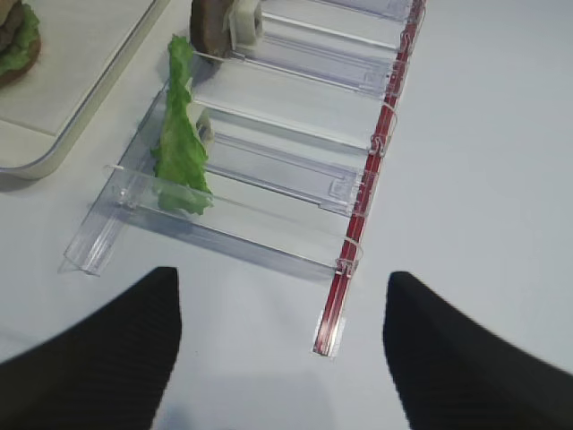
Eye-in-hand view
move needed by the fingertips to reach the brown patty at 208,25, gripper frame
57 mm left / 69 mm up / 244 mm forward
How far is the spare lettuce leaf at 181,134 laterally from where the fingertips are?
63 mm left
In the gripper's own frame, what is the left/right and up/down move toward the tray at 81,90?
170 mm left / 19 mm up
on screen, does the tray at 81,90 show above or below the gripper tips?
above
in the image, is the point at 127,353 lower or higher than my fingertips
lower
